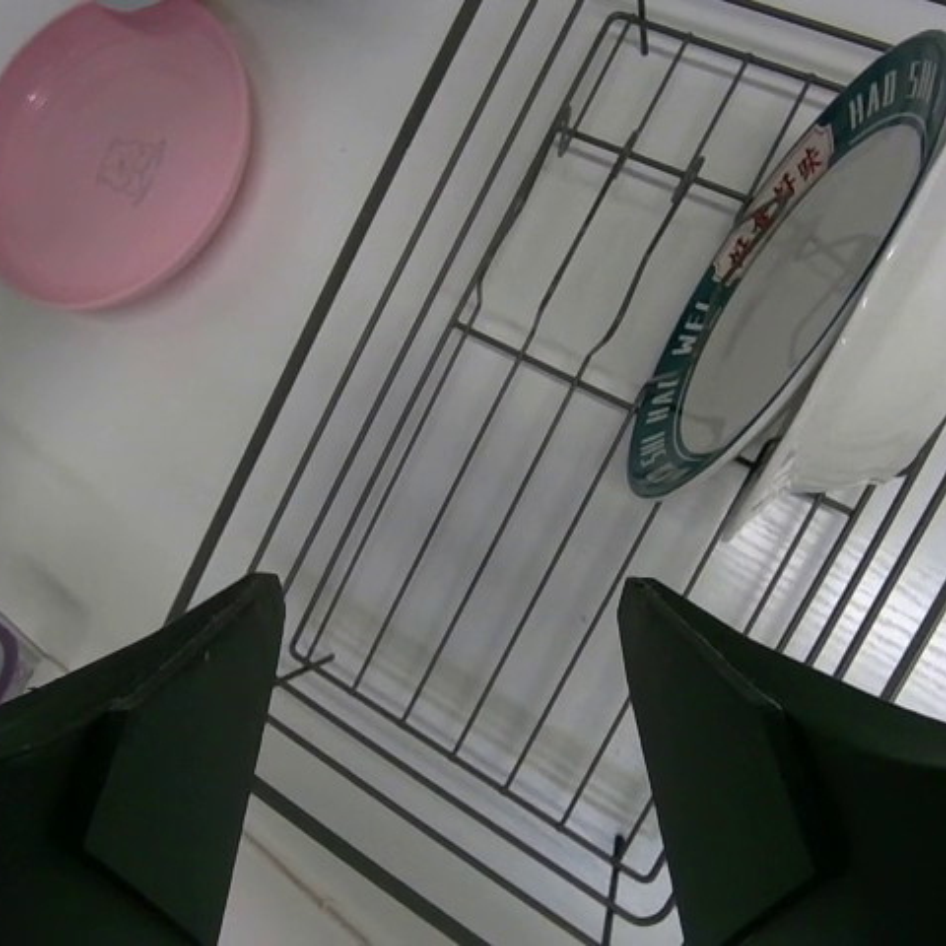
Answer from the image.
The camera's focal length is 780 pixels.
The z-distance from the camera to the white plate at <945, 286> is 21 cm.
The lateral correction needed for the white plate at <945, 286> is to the right.
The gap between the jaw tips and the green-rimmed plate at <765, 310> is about 23 cm.
